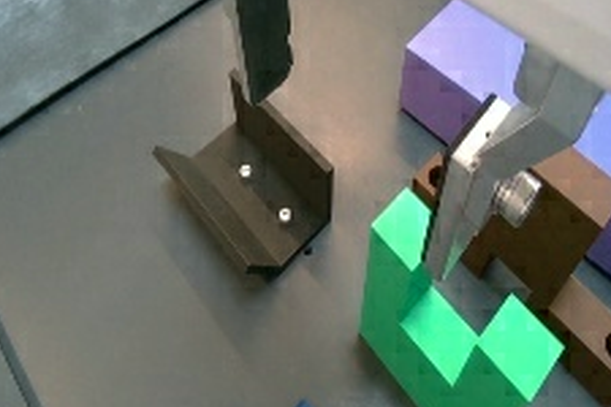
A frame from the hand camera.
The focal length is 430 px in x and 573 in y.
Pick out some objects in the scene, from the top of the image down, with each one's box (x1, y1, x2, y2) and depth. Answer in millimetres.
1. purple block: [399, 0, 524, 144]; 359 mm
2. black metal bracket: [155, 71, 334, 274]; 359 mm

